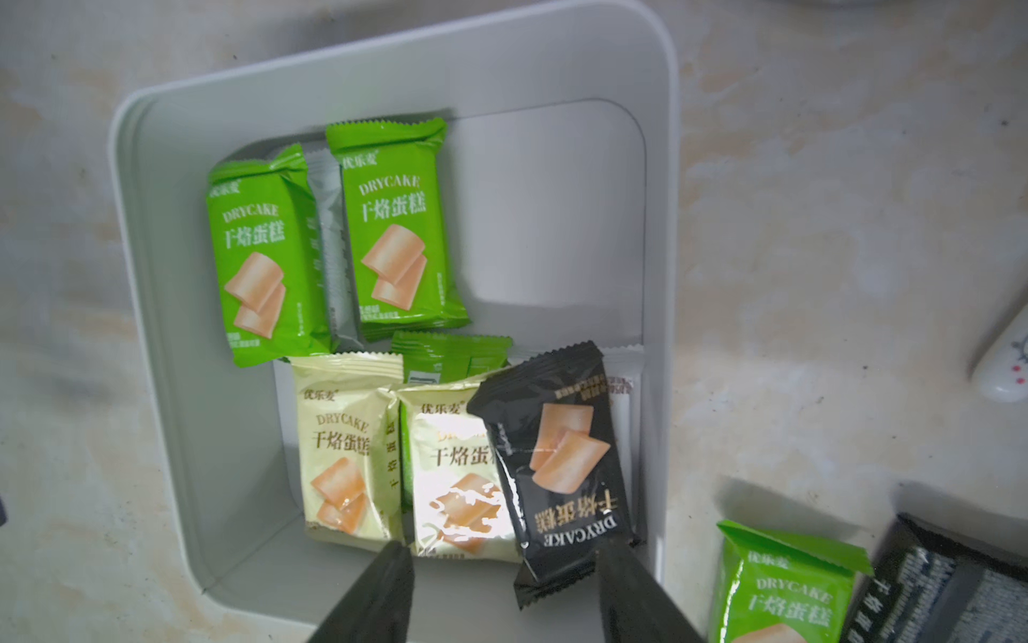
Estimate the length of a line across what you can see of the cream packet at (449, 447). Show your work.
True size ≈ 6.8 cm
Opposite edges: (439, 385), (467, 559)
Size in pixels = √((467 − 439)² + (559 − 385)²) = 176 px
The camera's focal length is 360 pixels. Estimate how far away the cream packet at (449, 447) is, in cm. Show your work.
Depth = focal length × true size ÷ size in pixels = 360 × 6.8 ÷ 176 = 13.9 cm
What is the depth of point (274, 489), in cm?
19.0
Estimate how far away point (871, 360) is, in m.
0.136
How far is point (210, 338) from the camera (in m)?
0.156
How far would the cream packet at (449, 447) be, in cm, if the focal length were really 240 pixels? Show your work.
Depth = focal length × true size ÷ size in pixels = 240 × 6.8 ÷ 176 = 9.3 cm
